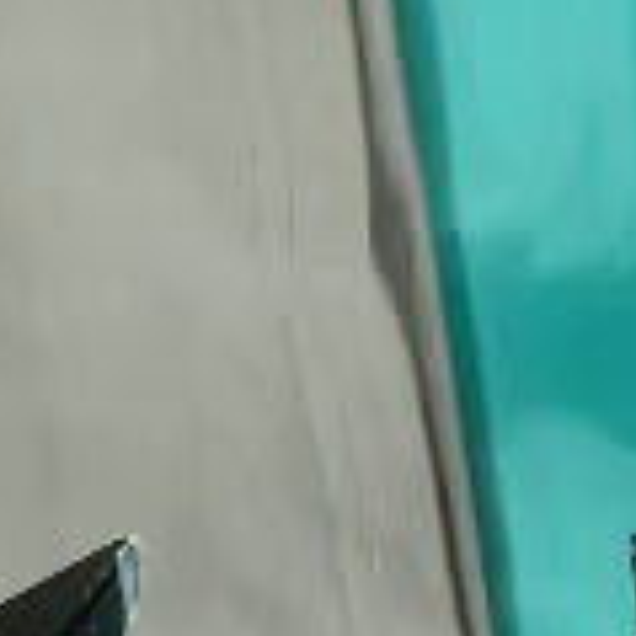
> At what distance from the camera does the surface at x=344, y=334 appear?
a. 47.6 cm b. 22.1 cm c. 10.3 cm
b.
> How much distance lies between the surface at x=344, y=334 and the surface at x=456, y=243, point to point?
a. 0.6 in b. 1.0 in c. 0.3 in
b.
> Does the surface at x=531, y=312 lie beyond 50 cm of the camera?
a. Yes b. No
b.
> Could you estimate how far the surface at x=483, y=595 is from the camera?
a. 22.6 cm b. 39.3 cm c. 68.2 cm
a.
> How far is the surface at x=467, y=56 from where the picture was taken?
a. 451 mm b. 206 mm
b.
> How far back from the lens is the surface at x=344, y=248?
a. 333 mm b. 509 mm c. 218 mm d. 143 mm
c.
